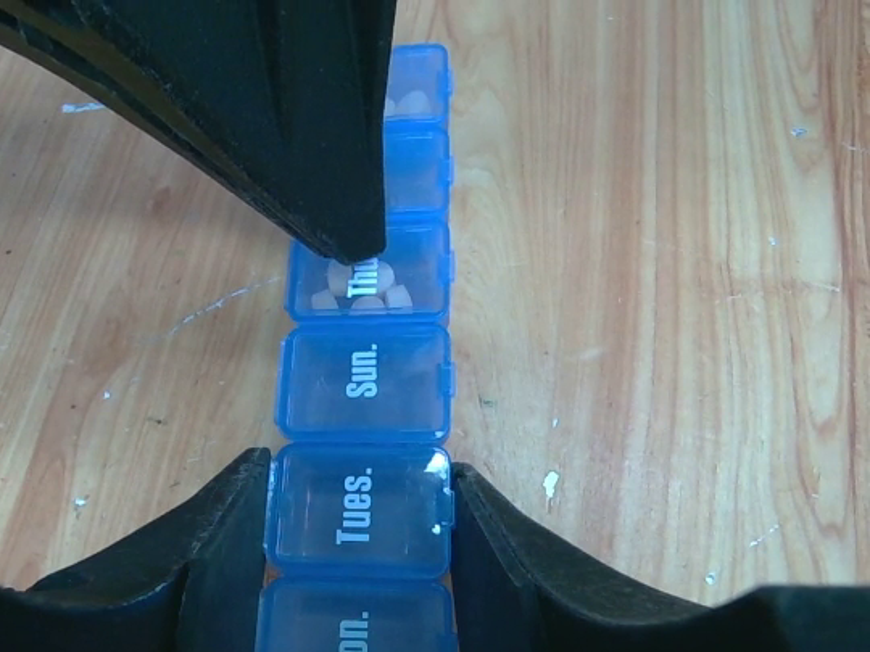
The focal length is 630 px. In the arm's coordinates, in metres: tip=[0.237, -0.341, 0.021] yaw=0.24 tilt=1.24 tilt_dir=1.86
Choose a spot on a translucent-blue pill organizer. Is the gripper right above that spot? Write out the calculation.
Translucent-blue pill organizer: at (363, 387)
Going straight down, the gripper lands at: (361, 470)
Offset right in the picture ~ 0.003 m
Offset up in the picture ~ 0.015 m
Picture right, in the arm's axes = (cos(yaw), sin(yaw)) = (cos(0.24), sin(0.24)) = (0.971, 0.238)
Picture up, in the arm's axes = (-sin(yaw), cos(yaw)) = (-0.238, 0.971)
Move = offset right * picture right + offset up * picture up = 0.003 * (0.971, 0.238) + 0.015 * (-0.238, 0.971) = (-0.001, 0.015) m
New position = tip + move = (0.237, -0.341) + (-0.001, 0.015) = (0.236, -0.326) m
Distance to move = sqrt((-0.001)**2 + 0.015**2) = 0.015 m
Lined up (within 0.02 m)? 0.015 < 0.02, so yes
